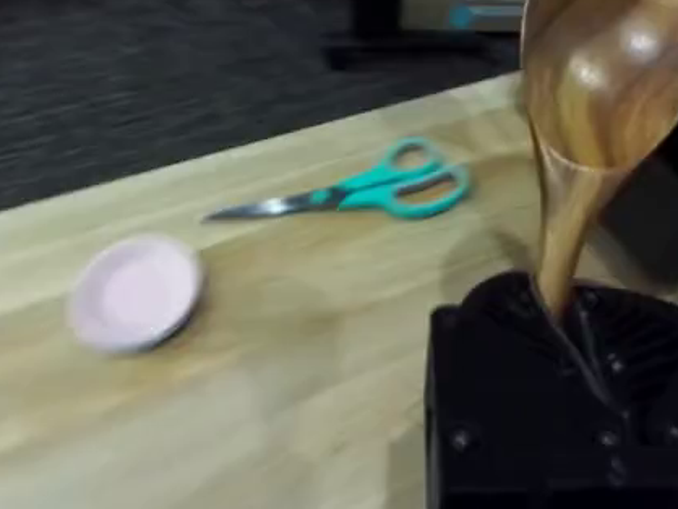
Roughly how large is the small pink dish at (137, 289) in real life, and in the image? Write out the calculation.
Actual span ≈ 8.7 cm
Edge pixels: (109, 351), (161, 237)
Apparent span = √((161 - 109)² + (351 - 237)²) = 125 px
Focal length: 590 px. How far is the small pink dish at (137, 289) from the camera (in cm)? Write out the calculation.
Distance from the camera = focal length × actual span / apparent span = 590 × 8.7 / 125 = 41.1 cm
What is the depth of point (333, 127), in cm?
51.8
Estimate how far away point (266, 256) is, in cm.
44.0
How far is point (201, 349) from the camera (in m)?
0.398
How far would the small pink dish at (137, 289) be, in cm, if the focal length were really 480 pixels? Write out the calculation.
Distance from the camera = focal length × actual span / apparent span = 480 × 8.7 / 125 = 33.4 cm
